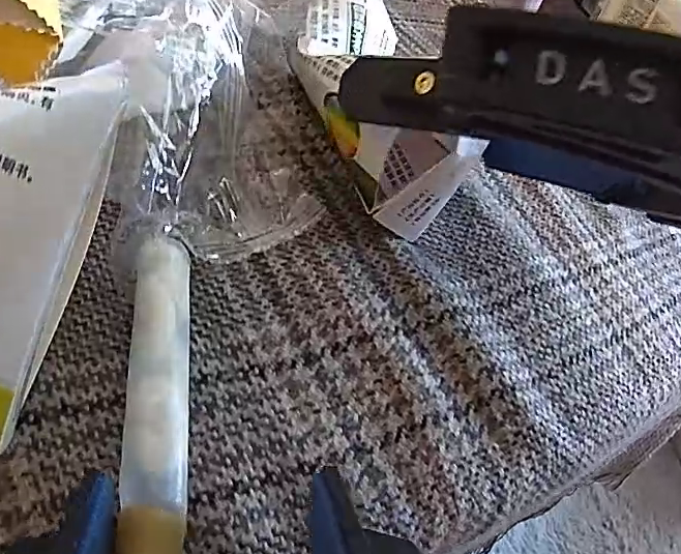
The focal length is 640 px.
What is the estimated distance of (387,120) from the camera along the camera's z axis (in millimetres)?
162

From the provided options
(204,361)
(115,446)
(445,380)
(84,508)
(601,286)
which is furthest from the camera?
(601,286)

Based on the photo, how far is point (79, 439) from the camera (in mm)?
123

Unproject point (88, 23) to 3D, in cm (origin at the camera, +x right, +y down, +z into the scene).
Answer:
(-7.7, -8.3, 18.2)

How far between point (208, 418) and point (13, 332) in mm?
54

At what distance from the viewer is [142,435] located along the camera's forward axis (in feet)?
0.39

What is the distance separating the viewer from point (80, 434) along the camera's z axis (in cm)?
12.4

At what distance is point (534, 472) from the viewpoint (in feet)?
0.54

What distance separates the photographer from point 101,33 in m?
0.17

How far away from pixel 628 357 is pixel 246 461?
147mm

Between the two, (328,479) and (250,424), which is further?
(250,424)

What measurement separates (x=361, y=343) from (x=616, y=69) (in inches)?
3.92

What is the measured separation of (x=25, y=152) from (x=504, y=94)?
0.08m

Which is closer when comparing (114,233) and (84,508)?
(84,508)

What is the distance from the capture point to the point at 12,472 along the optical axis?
11.2 centimetres

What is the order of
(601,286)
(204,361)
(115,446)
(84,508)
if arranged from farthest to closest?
(601,286), (204,361), (115,446), (84,508)

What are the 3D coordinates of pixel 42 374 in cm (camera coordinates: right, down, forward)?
(-6.5, 2.1, 12.9)

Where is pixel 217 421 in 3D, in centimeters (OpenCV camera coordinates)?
(-2.7, 3.2, 13.9)

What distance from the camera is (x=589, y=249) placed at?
246 millimetres

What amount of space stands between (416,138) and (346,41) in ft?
0.19

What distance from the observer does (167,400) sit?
0.415ft

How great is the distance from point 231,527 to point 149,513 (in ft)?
0.07

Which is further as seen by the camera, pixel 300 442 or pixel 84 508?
pixel 300 442
